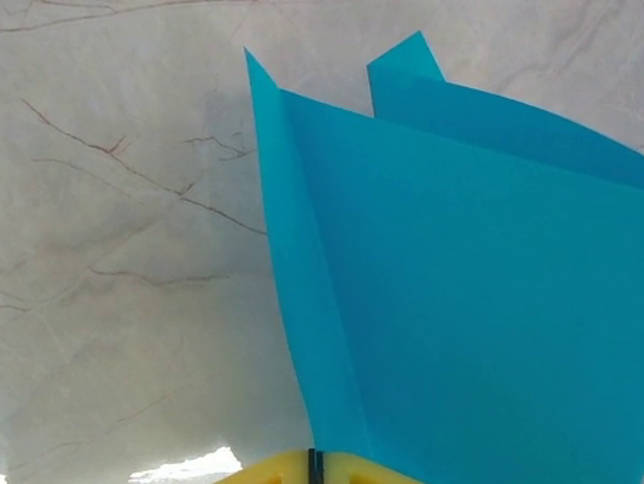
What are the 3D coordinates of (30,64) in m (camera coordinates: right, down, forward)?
(-0.050, -0.031, 0.097)

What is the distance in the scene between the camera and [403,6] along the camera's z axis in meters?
0.12

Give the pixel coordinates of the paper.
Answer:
(506, 313)

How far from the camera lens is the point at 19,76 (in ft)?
0.32

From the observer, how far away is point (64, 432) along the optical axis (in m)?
0.10

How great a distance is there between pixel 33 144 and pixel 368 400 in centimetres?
8.4

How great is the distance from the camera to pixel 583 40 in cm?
13.4

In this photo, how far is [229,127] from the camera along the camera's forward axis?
109 millimetres

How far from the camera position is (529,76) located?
5.14 inches

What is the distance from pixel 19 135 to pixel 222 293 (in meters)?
0.05

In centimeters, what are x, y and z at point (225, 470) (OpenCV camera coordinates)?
(-2.1, 4.9, 11.6)

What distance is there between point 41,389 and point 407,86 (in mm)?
94

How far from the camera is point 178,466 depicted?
0.11 meters

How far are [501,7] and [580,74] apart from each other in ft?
0.09

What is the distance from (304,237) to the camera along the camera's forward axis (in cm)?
11.6
